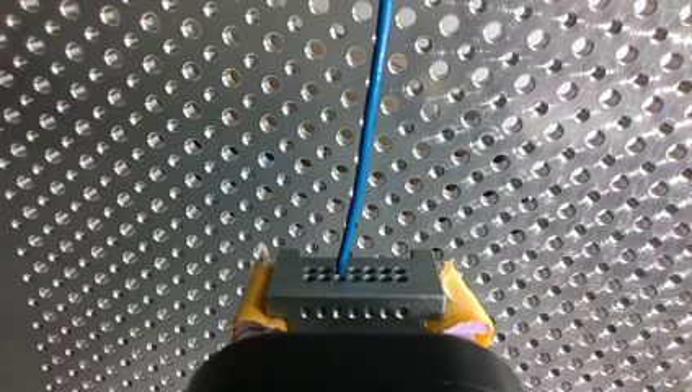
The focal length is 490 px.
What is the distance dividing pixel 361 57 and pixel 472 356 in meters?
0.18

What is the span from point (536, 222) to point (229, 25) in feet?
0.61

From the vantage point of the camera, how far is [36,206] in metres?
0.29

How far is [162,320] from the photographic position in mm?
324

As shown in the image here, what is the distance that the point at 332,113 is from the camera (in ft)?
0.82

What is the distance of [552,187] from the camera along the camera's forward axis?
255mm

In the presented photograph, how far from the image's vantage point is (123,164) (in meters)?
0.28

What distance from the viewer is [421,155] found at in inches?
10.02

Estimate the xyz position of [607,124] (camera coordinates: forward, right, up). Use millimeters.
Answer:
(236, 124, 41)

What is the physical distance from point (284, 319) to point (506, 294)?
0.663 ft

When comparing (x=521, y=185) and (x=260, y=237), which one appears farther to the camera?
(x=260, y=237)

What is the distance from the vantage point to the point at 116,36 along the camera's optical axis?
0.792 feet

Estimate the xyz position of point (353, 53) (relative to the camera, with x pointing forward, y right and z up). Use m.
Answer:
(0.233, 0.002, 0.074)

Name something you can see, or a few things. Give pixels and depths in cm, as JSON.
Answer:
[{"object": "connector", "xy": [358, 281], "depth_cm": 11.8}, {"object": "perforated counter", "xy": [123, 164], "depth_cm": 27.7}]

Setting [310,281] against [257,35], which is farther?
[257,35]

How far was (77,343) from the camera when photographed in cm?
34.4

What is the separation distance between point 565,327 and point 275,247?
0.18 m

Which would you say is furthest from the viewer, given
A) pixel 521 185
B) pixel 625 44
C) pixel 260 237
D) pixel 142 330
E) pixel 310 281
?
pixel 142 330
